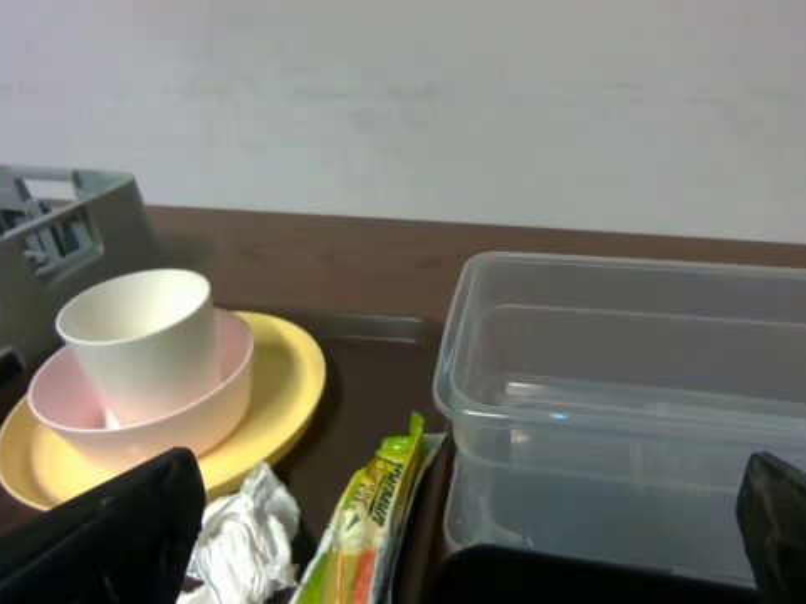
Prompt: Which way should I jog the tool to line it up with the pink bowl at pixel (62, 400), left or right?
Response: left

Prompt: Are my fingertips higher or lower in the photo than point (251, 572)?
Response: higher

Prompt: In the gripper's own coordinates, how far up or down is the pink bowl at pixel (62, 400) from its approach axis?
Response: down: 10.4 cm

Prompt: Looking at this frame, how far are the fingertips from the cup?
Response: 23.6 cm

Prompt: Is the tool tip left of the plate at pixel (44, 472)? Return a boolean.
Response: false

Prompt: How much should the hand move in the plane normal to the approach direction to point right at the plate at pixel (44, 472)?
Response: left: 23.5 cm and down: 14.2 cm

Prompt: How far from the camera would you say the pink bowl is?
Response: 29.9 cm

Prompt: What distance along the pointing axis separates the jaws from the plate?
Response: 16.1 cm

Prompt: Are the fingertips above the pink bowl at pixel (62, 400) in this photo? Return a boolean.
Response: false

